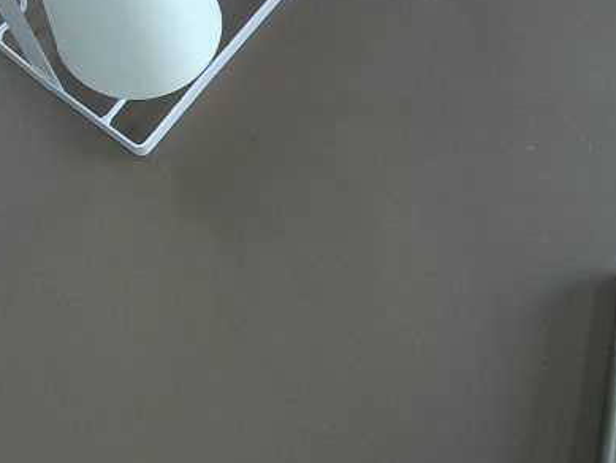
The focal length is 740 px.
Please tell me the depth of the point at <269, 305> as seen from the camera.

39.7 centimeters

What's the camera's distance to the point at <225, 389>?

38.4 centimeters

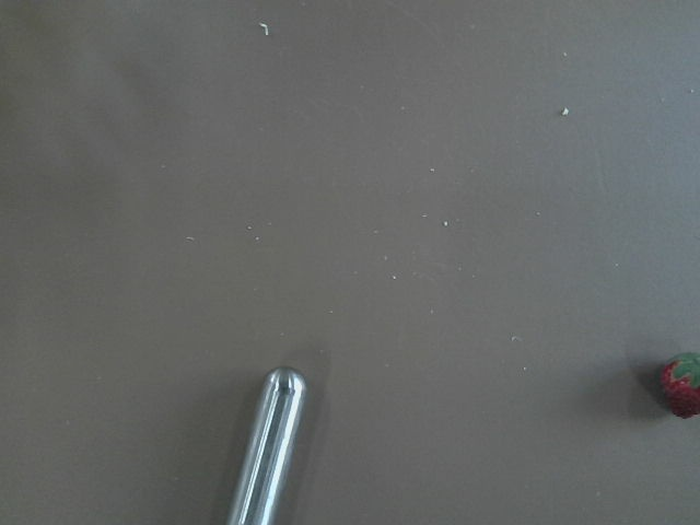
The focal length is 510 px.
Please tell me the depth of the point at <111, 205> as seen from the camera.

27.3 centimeters

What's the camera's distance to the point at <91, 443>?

26.2 centimeters

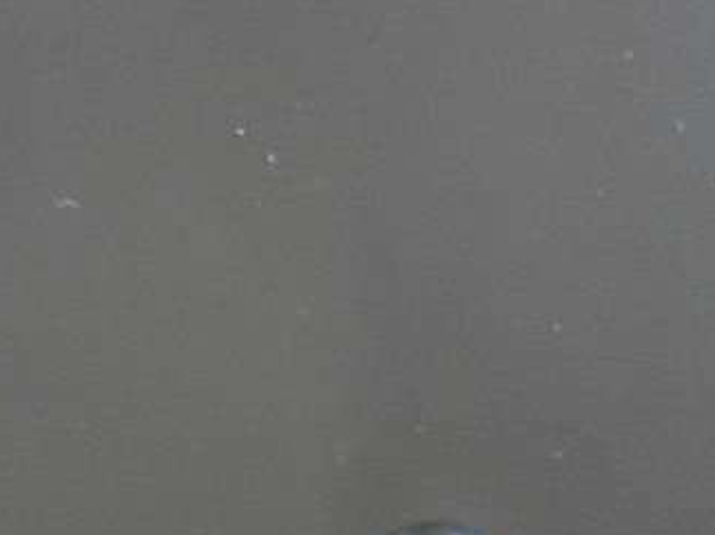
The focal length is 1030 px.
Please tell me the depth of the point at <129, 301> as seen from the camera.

17.4 centimeters

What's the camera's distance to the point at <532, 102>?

17.9 centimeters

